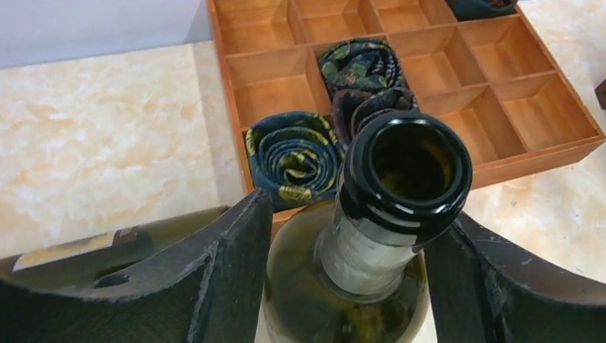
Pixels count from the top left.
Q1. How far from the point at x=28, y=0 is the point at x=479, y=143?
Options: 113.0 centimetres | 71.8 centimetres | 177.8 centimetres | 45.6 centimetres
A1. 45.6 centimetres

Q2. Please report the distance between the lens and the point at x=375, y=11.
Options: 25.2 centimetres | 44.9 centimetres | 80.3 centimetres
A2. 44.9 centimetres

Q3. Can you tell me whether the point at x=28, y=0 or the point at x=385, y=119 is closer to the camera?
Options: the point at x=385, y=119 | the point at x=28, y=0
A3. the point at x=385, y=119

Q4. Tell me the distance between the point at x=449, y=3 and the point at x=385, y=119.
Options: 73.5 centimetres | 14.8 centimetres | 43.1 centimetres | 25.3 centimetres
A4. 43.1 centimetres

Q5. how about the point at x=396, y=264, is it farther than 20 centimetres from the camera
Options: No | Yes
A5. No

